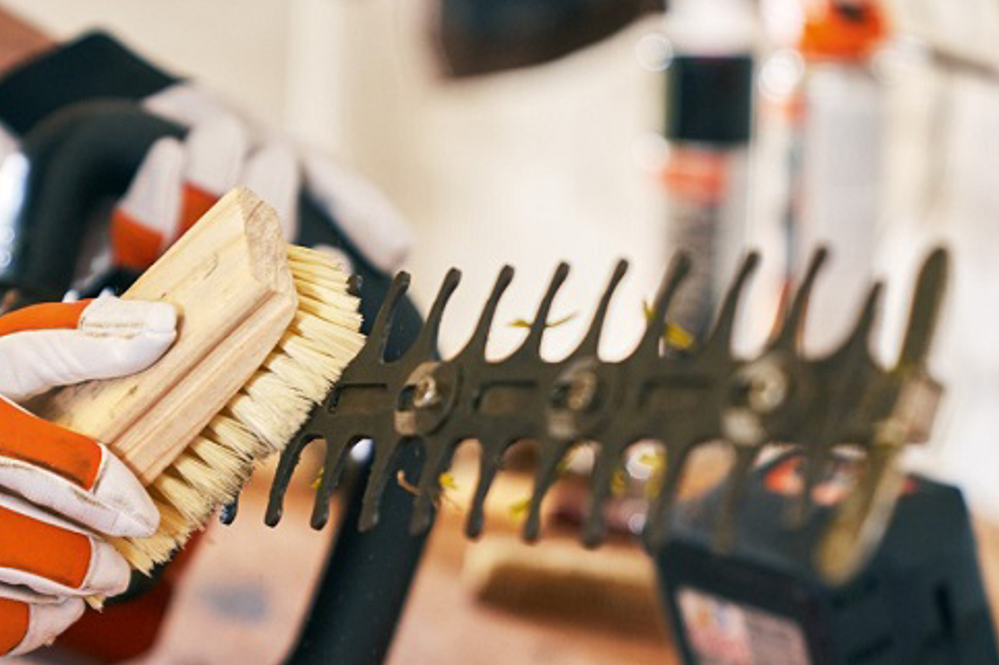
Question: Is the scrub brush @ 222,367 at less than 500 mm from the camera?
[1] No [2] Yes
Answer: [1] No

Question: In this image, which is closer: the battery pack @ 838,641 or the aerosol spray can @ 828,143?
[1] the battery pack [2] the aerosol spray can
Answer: [1] the battery pack

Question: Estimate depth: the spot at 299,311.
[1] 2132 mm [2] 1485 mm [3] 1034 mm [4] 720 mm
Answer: [3] 1034 mm

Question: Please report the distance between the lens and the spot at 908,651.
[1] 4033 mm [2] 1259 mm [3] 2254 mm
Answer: [2] 1259 mm

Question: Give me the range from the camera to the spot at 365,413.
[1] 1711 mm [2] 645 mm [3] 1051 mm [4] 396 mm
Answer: [3] 1051 mm

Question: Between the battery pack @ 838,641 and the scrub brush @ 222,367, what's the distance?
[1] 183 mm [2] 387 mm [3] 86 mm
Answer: [2] 387 mm

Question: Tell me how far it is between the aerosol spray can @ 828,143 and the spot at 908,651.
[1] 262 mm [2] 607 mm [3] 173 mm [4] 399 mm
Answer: [2] 607 mm

